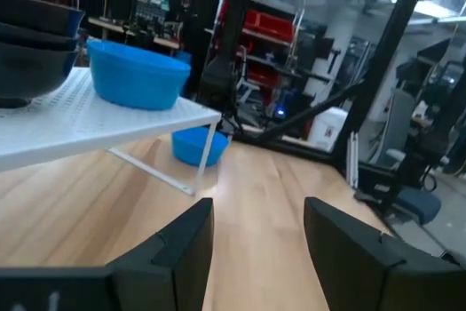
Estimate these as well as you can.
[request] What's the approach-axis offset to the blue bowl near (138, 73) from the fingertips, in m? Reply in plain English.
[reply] In the pointing direction, the distance still to close between the jaws and the blue bowl near (138, 73) is 0.227 m.
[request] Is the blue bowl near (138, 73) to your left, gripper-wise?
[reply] Yes.
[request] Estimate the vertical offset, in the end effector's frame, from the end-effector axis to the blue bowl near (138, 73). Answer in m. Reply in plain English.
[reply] In gripper coordinates, the vertical correction needed to align with the blue bowl near (138, 73) is 0.041 m up.
